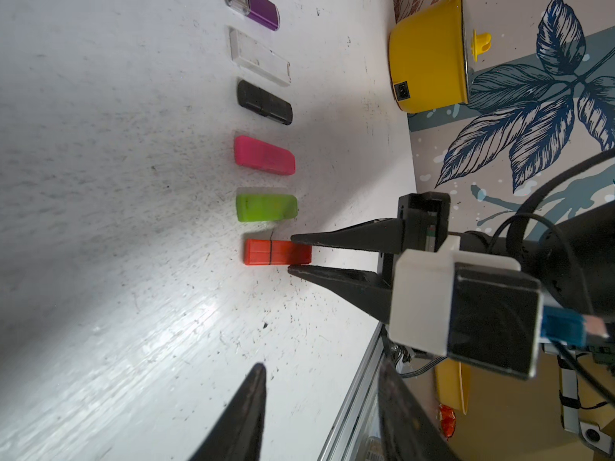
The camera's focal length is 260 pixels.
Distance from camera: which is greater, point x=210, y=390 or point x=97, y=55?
point x=210, y=390

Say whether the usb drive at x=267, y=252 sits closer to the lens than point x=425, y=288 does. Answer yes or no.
no

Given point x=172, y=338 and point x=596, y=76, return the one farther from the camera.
point x=596, y=76

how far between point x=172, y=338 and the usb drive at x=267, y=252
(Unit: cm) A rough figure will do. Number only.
7

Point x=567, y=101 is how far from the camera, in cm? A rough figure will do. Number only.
45

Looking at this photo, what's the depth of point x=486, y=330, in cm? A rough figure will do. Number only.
8

